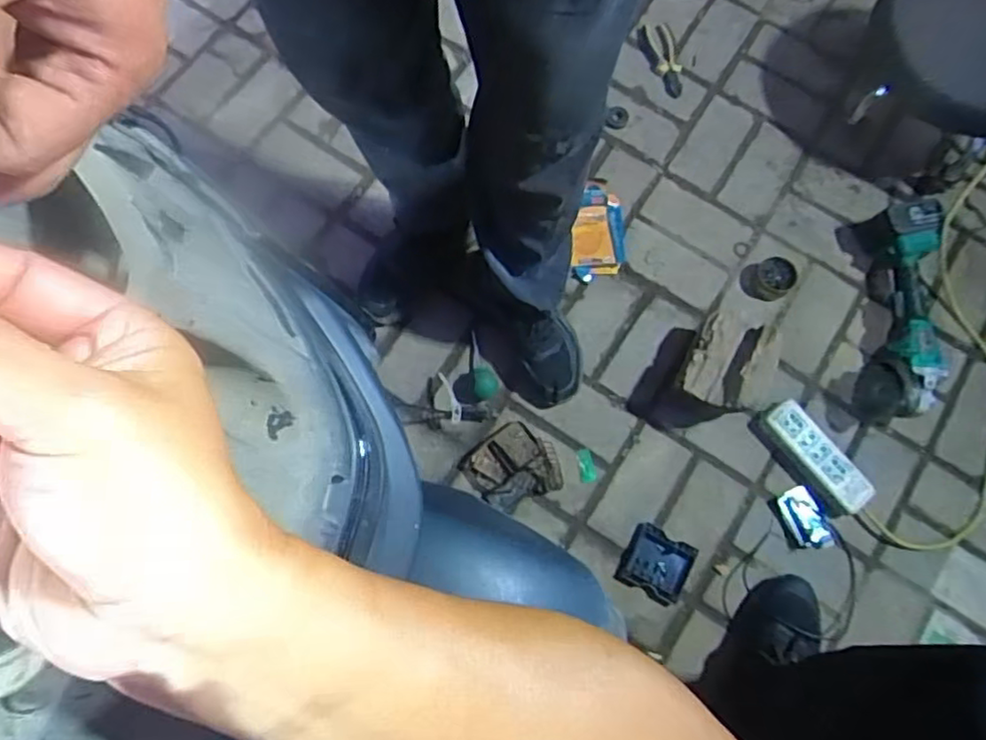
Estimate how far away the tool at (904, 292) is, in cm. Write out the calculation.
Edge pixels: (901, 202), (901, 417)
True size across the view ≈ 35.0 cm
Size in the image = 417 - 202 = 215 px
Focal length ≈ 660 px
Distance from the camera = focal length · true size / size in the image = 660 · 35.0 / 215 = 107.4 cm
